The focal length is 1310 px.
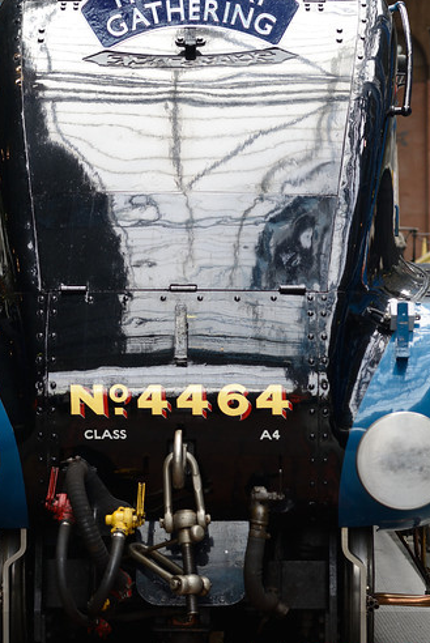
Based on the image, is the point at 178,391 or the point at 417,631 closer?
the point at 178,391

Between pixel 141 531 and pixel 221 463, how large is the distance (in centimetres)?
46

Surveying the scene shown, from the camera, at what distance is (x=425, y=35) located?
3114 centimetres

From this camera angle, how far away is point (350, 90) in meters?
5.74

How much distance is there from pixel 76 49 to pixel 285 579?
2.50 metres

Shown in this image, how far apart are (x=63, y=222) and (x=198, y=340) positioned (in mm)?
813

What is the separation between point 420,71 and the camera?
31.1 metres

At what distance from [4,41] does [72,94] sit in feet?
1.52

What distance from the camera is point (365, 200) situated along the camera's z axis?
18.6ft

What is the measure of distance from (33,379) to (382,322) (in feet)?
4.79

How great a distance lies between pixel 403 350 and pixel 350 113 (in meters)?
1.11

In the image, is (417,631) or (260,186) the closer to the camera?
(260,186)

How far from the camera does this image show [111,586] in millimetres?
5091

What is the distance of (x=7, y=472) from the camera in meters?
5.25

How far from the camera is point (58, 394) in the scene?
17.2 feet

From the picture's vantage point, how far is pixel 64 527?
5184 millimetres

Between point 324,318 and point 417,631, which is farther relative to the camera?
point 417,631

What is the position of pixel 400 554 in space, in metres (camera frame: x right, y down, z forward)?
(1.37, 1.72, 9.77)

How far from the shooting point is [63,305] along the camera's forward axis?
5.40 metres

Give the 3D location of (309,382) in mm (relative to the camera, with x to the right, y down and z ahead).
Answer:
(375, 242, 5233)

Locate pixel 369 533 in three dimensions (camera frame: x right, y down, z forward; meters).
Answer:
(0.65, 0.89, 5.55)
